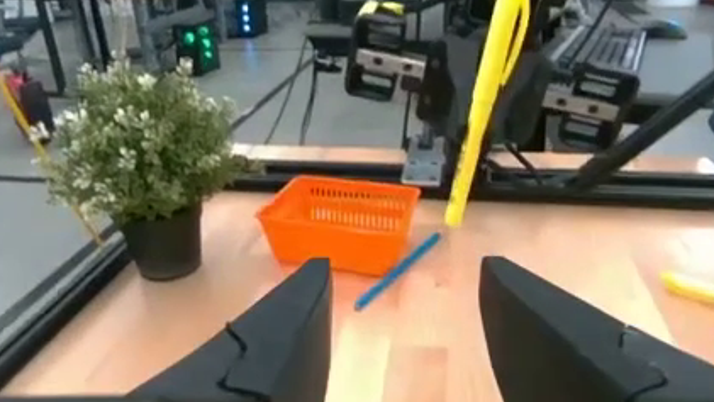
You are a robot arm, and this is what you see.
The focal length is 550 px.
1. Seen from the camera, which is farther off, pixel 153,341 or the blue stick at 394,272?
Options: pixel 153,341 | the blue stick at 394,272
the blue stick at 394,272
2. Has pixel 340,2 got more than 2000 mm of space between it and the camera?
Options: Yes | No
No
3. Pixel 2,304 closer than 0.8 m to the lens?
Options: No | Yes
No
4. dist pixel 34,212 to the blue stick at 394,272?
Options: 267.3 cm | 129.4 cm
267.3 cm
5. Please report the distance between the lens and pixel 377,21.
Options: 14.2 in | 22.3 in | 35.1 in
14.2 in
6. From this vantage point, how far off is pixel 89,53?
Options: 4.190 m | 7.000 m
4.190 m
